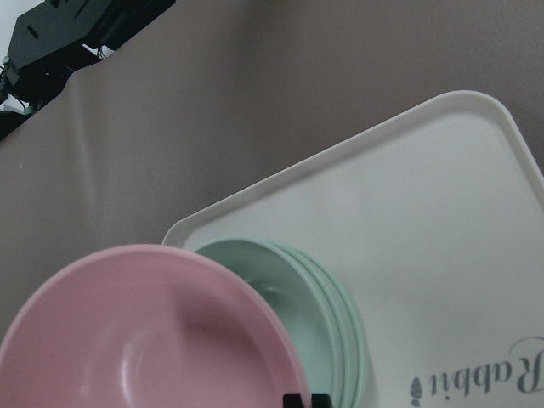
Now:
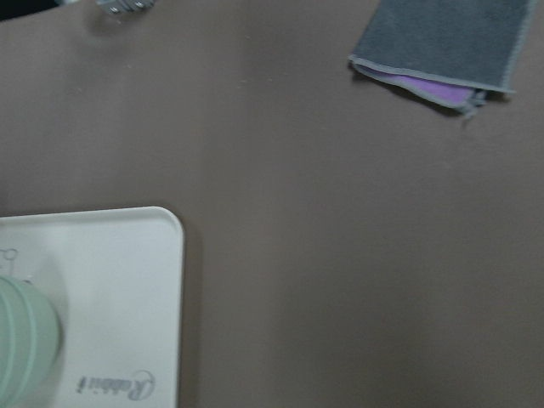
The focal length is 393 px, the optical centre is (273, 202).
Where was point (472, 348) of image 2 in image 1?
out of view
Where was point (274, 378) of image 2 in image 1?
out of view
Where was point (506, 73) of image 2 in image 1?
out of view
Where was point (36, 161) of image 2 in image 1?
[232, 132]
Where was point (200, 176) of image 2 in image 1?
[486, 40]
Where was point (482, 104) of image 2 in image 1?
out of view
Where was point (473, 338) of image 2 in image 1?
out of view
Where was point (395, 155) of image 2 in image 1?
out of view
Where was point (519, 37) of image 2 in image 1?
out of view
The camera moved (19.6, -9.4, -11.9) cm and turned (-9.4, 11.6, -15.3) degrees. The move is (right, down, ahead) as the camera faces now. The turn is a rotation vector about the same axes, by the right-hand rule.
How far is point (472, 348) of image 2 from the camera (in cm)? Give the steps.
In image 1: out of view, so can't triangulate
Estimated depth ≈ 30.2 cm
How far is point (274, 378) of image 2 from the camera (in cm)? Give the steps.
In image 1: out of view, so can't triangulate
Estimated depth ≈ 34.1 cm
